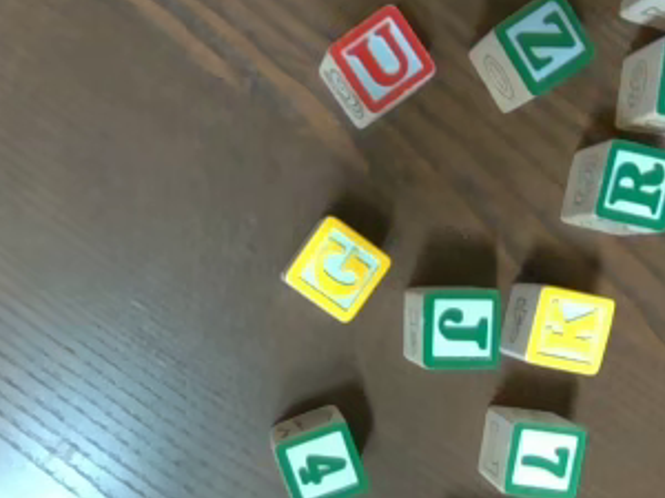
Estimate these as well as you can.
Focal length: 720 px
the yellow block @ (338, 268) distance to camera = 26.8 centimetres
gripper opening for the yellow block @ (338, 268) = 3.1 centimetres
the red-faced block @ (377, 67) z distance from camera = 26.1 centimetres
